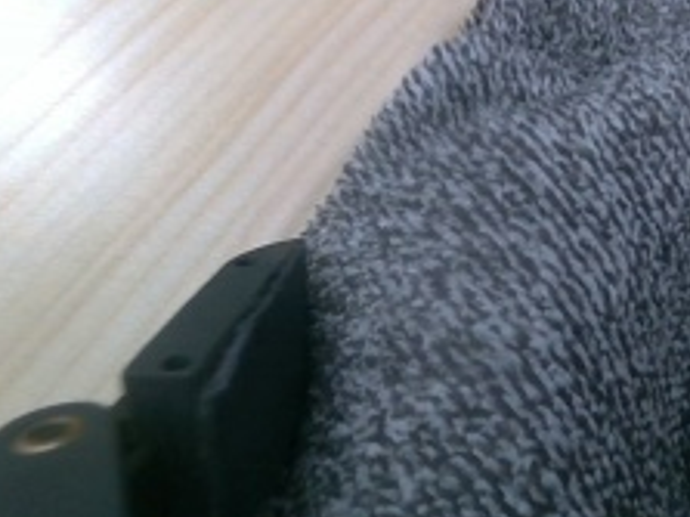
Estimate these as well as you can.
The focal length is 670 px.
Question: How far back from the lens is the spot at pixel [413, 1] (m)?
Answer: Roughly 0.163 m.

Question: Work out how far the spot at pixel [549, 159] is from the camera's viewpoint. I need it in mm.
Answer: Roughly 77 mm.

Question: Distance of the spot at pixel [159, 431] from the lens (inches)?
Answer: The spot at pixel [159, 431] sits about 2.7 in away.

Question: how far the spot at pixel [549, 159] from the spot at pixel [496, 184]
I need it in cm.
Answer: Roughly 0.7 cm.

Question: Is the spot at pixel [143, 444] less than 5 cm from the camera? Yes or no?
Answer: no

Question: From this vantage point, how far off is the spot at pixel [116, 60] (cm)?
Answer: The spot at pixel [116, 60] sits about 16.4 cm away.

